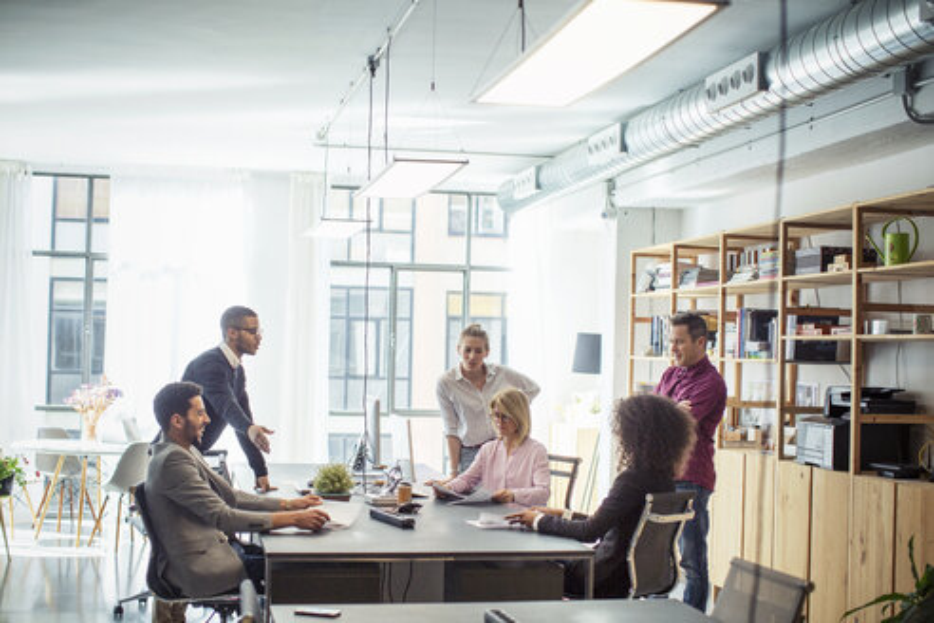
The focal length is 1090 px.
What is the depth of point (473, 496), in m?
4.617
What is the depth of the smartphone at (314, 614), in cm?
269.5
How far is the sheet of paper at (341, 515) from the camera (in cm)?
422.9
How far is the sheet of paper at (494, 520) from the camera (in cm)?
407.2
